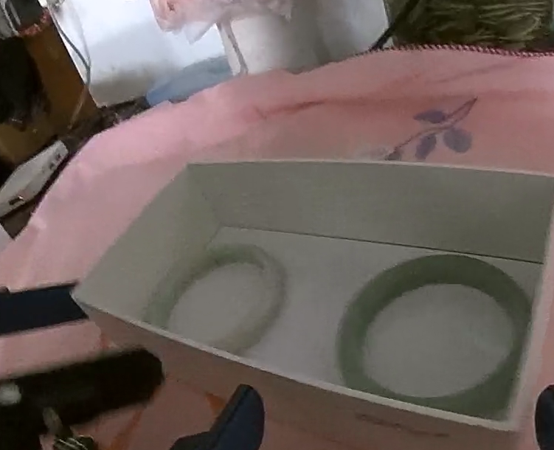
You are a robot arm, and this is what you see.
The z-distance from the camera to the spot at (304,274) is 20.5cm.
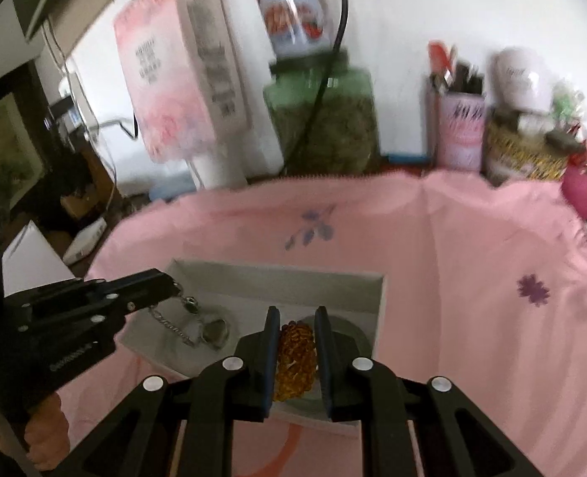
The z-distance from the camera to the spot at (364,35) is 22.0cm.
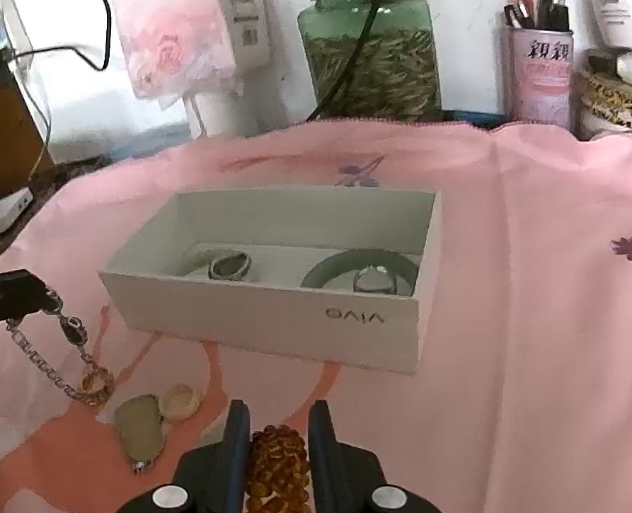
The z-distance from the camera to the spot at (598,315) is 19.8cm.
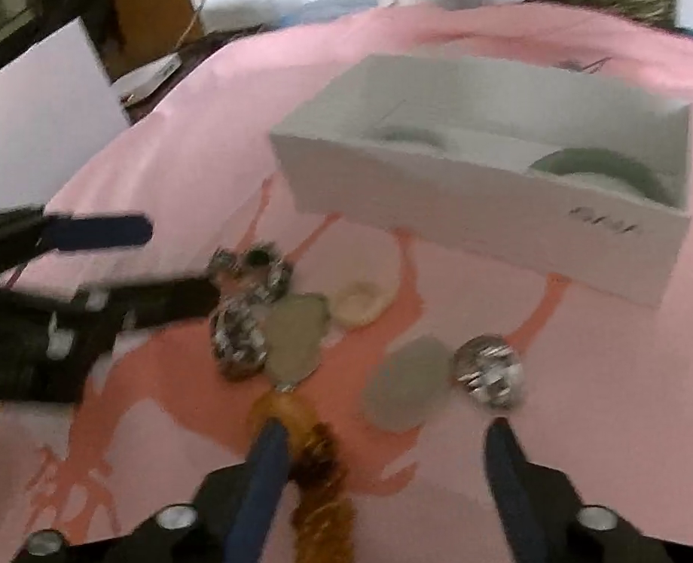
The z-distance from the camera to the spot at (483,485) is 12.6cm.
